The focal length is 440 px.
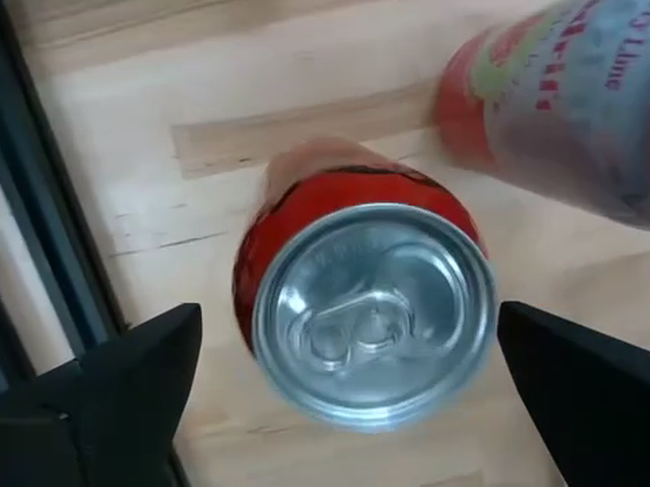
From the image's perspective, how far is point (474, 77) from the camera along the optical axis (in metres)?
0.156

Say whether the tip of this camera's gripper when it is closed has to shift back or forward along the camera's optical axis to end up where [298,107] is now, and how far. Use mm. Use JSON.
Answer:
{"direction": "forward", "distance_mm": 84}

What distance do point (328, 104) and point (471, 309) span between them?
0.127 meters

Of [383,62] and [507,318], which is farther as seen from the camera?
[383,62]

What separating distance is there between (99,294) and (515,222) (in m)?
0.202

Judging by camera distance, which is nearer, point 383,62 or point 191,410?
point 383,62

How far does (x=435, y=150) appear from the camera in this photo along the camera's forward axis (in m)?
0.204

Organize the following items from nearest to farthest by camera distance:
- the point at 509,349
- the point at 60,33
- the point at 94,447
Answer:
the point at 94,447
the point at 509,349
the point at 60,33

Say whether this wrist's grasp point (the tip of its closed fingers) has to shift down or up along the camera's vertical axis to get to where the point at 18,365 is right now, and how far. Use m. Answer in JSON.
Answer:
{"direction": "down", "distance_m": 0.040}

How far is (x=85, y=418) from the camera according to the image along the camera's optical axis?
0.060 metres

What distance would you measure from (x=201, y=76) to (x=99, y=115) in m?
0.047

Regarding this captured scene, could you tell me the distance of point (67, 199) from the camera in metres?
0.191

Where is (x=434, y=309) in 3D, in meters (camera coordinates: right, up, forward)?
(0.024, -0.014, 0.097)

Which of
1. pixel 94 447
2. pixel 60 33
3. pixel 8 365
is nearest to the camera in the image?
pixel 94 447

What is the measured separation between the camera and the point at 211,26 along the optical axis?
18.1 centimetres

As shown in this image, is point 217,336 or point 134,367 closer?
point 134,367

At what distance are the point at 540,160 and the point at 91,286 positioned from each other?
0.611ft

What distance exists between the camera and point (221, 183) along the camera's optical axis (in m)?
0.199

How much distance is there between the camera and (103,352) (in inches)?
2.96

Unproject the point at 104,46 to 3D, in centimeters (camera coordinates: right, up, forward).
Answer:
(-9.1, 8.1, 17.8)

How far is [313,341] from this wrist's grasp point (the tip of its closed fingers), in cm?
1.7

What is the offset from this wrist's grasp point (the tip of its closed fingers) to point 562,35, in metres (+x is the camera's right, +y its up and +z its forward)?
(0.052, 0.072, 0.000)

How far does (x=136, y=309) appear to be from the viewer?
0.701ft

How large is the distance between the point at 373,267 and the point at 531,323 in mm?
36

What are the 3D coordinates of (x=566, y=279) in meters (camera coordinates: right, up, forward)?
(0.125, -0.019, 0.229)

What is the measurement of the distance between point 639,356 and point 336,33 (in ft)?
0.536

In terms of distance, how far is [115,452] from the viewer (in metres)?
0.068
